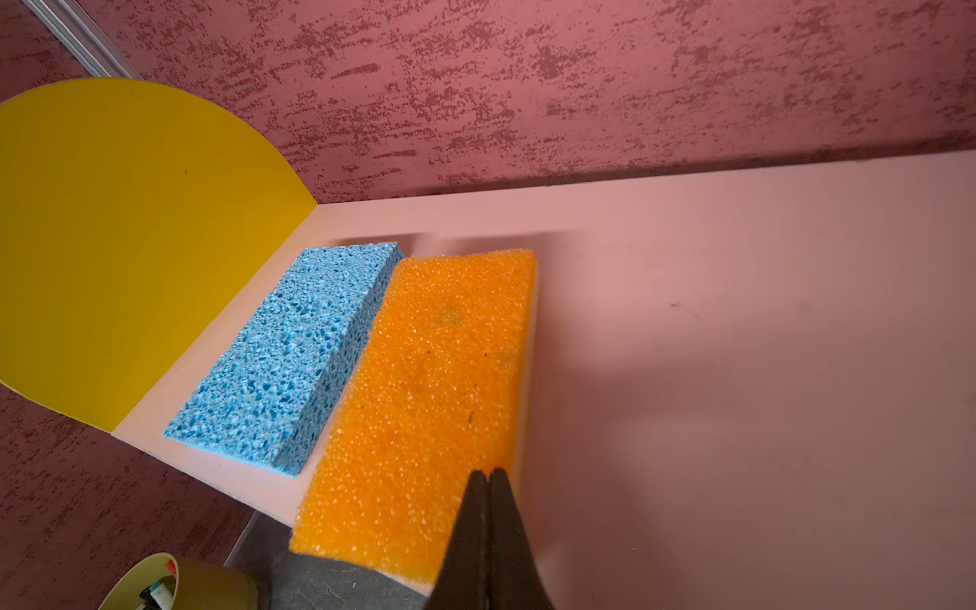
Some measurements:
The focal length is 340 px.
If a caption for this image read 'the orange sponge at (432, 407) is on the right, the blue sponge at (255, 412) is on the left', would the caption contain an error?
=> no
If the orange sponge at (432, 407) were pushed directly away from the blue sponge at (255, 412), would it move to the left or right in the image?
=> right
